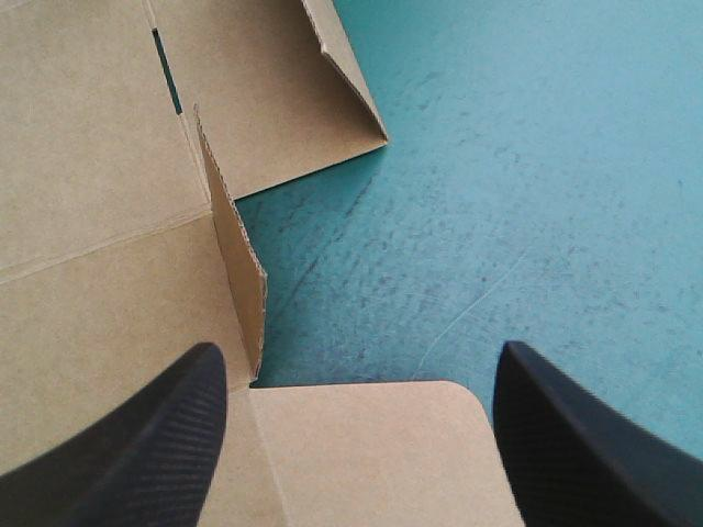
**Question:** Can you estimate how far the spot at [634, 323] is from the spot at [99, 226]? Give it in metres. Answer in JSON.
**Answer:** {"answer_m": 0.281}

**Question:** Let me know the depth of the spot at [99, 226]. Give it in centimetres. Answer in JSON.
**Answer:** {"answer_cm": 29.4}

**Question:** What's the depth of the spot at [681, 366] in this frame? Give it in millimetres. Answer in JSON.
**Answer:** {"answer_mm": 265}

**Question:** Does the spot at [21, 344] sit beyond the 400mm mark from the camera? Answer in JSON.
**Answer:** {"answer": false}

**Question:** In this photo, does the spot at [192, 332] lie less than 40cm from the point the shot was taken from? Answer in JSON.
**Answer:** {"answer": true}

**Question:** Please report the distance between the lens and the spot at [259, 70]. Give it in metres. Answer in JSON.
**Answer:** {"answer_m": 0.320}

